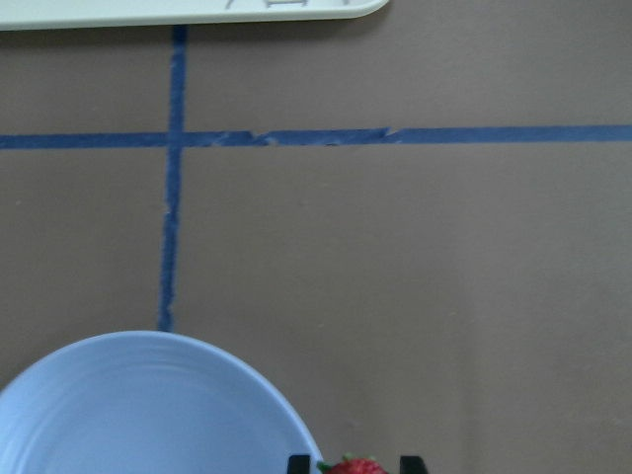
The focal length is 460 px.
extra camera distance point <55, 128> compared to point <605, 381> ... 0.05 m
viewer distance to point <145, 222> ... 0.28 m
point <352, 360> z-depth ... 0.26 m
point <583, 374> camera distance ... 0.25 m
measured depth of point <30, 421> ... 0.25 m
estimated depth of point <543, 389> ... 0.25 m
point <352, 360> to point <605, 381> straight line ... 0.14 m
